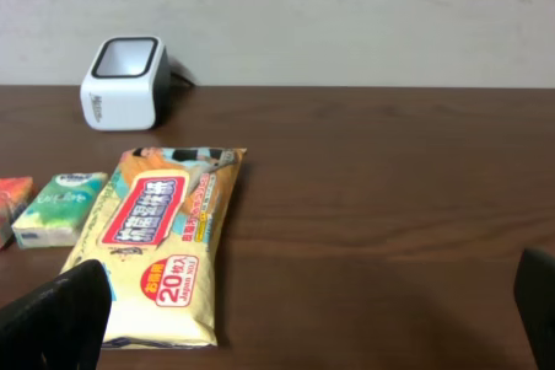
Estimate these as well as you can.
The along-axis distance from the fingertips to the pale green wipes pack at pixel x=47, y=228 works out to 18.4 cm.
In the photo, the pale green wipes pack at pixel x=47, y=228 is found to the left of the gripper.
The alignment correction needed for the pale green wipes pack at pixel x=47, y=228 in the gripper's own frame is 20.5 cm left and 11.7 cm down.
